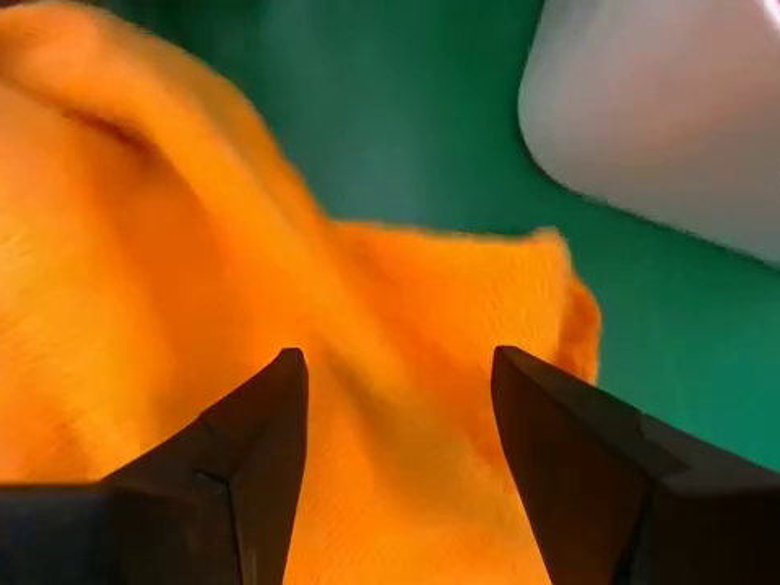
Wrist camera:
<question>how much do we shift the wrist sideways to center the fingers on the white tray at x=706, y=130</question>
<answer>5.2 centimetres to the right.</answer>
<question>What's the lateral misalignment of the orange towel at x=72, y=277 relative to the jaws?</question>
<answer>6.6 centimetres to the left.</answer>
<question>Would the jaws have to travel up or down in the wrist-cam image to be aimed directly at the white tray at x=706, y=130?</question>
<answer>Up.</answer>
